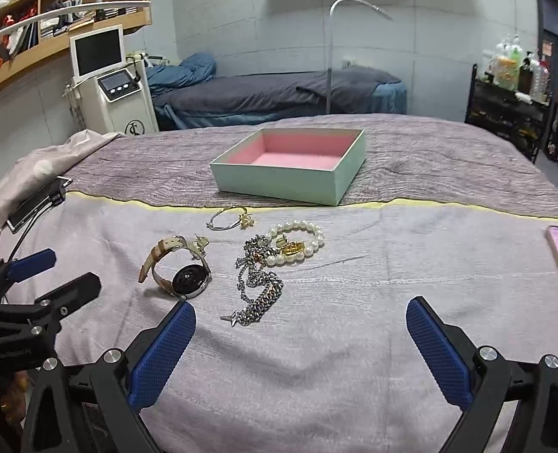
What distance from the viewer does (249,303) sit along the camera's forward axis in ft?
0.714

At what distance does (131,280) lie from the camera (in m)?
0.263

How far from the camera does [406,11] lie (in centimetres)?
95.2

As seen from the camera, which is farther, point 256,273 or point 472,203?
point 472,203

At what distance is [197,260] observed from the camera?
28.0 centimetres

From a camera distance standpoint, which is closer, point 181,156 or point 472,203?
point 472,203

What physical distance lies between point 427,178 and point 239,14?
2115mm

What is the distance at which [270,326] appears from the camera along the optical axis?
196mm

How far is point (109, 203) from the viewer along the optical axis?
43.5cm

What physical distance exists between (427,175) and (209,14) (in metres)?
2.431

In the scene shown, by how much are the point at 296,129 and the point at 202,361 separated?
1.252 feet

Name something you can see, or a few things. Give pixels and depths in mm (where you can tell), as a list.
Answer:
- cable [30,223]
- pearls [299,239]: 276 mm
- chain [258,283]

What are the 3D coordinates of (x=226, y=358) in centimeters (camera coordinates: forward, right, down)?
(17.9, -4.1, 10.0)

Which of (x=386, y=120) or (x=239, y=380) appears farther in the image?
(x=386, y=120)

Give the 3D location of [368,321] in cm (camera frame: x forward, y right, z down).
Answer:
(17.7, 6.5, 7.1)

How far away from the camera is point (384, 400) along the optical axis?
13.1cm

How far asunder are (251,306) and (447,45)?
1.569 m

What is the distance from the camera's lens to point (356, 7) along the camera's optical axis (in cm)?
110.5
